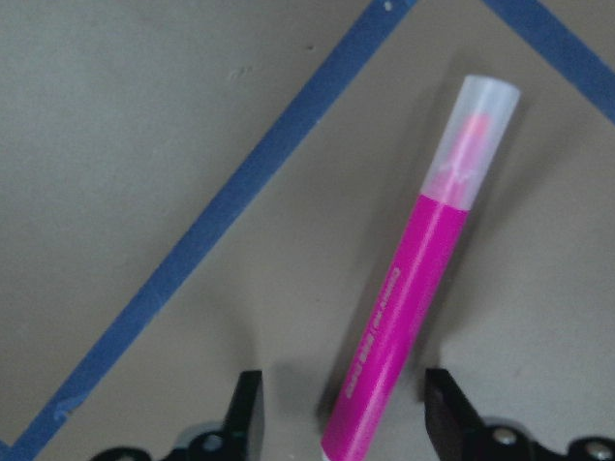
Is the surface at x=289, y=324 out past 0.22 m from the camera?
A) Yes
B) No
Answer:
B
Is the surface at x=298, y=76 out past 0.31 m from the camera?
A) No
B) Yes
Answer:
A
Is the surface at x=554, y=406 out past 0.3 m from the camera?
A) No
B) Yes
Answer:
A
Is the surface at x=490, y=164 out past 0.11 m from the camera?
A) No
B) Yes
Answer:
B
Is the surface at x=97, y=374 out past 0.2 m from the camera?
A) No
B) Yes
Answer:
A
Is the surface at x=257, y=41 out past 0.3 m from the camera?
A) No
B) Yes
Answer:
A
